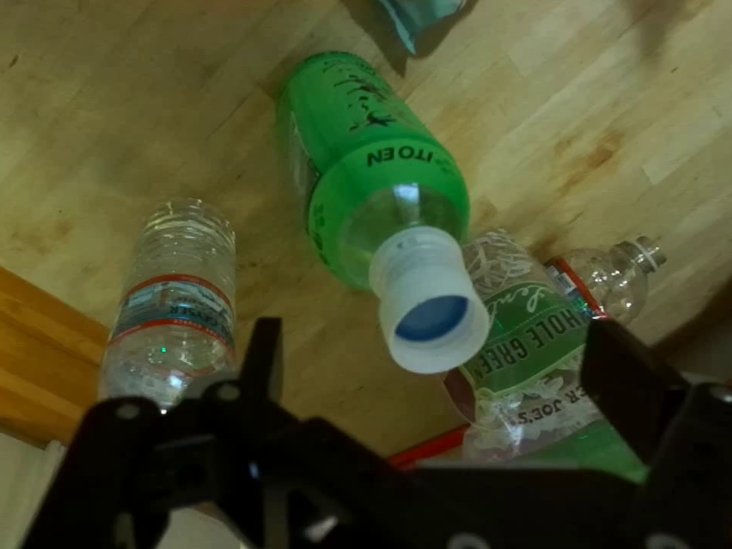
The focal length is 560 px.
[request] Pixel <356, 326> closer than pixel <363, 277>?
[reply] No
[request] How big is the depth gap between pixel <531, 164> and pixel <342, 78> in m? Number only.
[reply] 0.126
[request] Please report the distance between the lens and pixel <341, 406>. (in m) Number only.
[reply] 0.492
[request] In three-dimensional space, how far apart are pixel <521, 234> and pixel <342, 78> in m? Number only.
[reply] 0.213
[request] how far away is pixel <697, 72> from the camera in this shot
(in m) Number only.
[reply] 0.387
